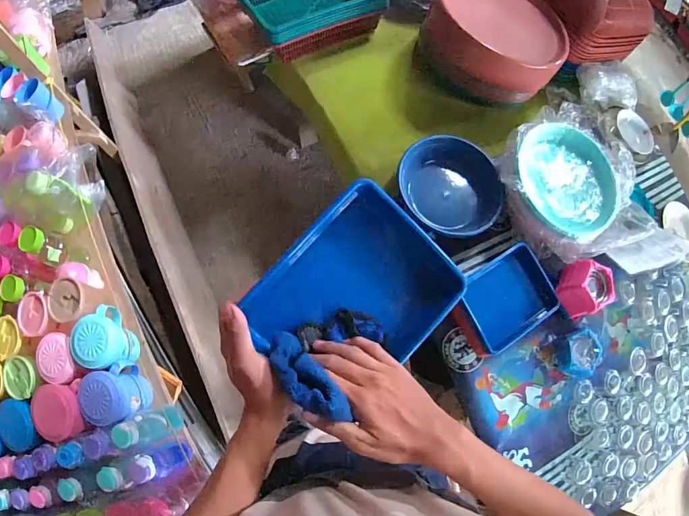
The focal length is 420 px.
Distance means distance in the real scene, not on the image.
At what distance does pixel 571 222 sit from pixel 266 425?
0.844 metres

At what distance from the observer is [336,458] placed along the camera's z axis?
0.457 metres

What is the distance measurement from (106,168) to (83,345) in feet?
3.637

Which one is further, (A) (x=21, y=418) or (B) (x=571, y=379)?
(B) (x=571, y=379)

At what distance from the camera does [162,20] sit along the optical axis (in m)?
2.047

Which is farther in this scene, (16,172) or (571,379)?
(571,379)

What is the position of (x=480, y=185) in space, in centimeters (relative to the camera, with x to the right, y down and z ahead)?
(35.3, -19.0, 102.3)

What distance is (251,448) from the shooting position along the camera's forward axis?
396mm

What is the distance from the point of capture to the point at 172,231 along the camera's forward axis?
1458 mm

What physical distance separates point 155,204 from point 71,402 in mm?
956

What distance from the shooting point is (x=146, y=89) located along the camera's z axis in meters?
1.847

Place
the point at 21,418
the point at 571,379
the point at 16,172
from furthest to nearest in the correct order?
1. the point at 571,379
2. the point at 16,172
3. the point at 21,418

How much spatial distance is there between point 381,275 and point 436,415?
0.542 ft

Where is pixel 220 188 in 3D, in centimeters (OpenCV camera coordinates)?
(-51.0, -29.5, 166.4)

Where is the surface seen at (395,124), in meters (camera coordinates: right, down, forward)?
(0.153, -0.391, 1.170)

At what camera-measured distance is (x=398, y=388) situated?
15.23 inches

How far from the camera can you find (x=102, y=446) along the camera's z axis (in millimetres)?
577

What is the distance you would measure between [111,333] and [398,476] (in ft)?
1.889

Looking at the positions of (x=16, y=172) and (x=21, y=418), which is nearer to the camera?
(x=21, y=418)

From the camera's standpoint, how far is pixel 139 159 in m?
1.477

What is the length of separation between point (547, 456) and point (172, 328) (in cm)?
126.6

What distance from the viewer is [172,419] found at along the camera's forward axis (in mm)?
714

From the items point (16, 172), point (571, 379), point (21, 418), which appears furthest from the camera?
point (571, 379)
